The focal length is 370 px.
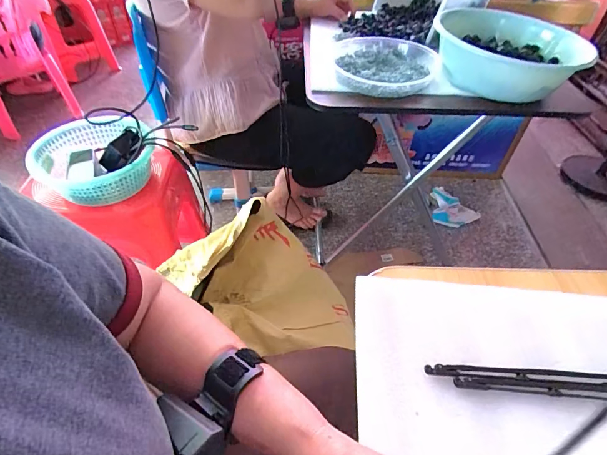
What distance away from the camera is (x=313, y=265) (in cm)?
83.7

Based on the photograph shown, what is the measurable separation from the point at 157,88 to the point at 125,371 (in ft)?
3.040

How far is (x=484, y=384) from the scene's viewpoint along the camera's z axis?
1.067ft

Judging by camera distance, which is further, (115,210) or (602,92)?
(602,92)

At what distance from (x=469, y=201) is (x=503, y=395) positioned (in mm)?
1416

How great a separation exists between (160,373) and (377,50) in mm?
811

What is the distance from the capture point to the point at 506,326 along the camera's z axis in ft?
1.172

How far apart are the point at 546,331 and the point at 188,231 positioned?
3.245 feet

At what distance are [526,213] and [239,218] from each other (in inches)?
57.20

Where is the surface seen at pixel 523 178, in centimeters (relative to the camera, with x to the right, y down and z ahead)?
(101.4, -22.7, 171.9)

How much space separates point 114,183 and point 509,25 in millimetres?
879

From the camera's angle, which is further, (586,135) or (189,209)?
(586,135)

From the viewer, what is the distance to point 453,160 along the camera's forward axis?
1.667 meters

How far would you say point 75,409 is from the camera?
17.7 centimetres

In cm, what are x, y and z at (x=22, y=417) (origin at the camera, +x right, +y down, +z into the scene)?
(-12.2, 8.3, 15.7)

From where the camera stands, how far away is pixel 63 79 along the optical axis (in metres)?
2.106

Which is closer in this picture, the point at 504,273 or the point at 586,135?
the point at 504,273

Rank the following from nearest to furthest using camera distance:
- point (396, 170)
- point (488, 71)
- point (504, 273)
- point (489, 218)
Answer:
point (504, 273) → point (488, 71) → point (489, 218) → point (396, 170)

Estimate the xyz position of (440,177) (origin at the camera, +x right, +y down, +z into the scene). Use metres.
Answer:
(0.634, -0.231, 1.719)

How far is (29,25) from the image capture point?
67.59 inches

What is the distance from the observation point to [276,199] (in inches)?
52.24

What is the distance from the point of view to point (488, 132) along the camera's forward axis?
157.4cm

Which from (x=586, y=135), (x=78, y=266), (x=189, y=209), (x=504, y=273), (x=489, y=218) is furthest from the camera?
(x=586, y=135)
